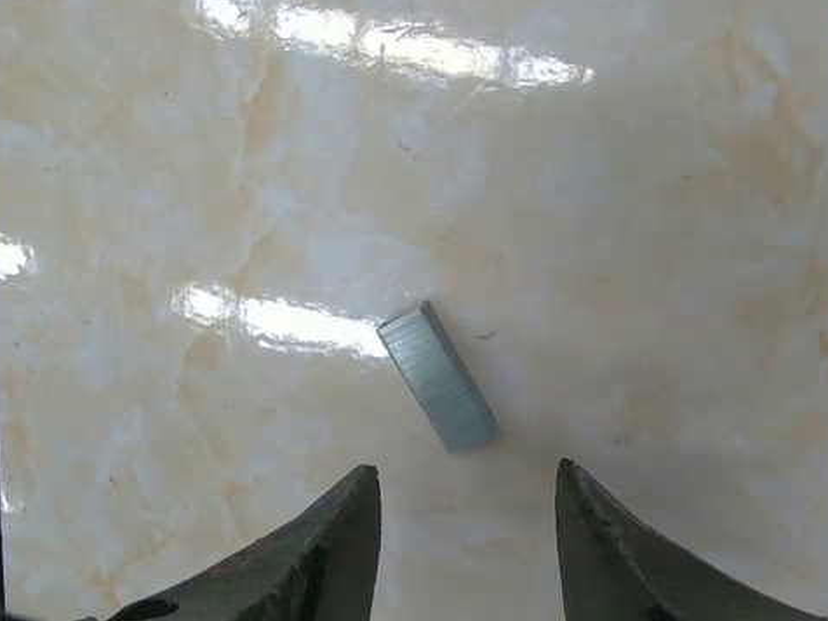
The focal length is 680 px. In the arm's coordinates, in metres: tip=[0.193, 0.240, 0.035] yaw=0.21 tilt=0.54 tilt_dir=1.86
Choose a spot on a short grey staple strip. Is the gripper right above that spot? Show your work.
Short grey staple strip: pixel (421, 350)
Where the gripper would land: (473, 443)
Gap right in the image: about -0.012 m
Gap up in the image: about 0.023 m
Image right, in the arm's axes = (cos(yaw), sin(yaw)) = (cos(0.21), sin(0.21)) = (0.978, 0.208)
Image up, in the arm's axes = (-sin(yaw), cos(yaw)) = (-0.208, 0.978)
Move = gap right * image right + gap up * image up = -0.012 * (0.978, 0.208) + 0.023 * (-0.208, 0.978) = (-0.017, 0.020) m
Target = tip + move = (0.193, 0.240) + (-0.017, 0.020) = (0.176, 0.260) m
Distance to move = sqrt((-0.017)^2 + 0.020^2) = 0.026 m
Lined up (within 0.02 m)? 0.026 >= 0.02, so no
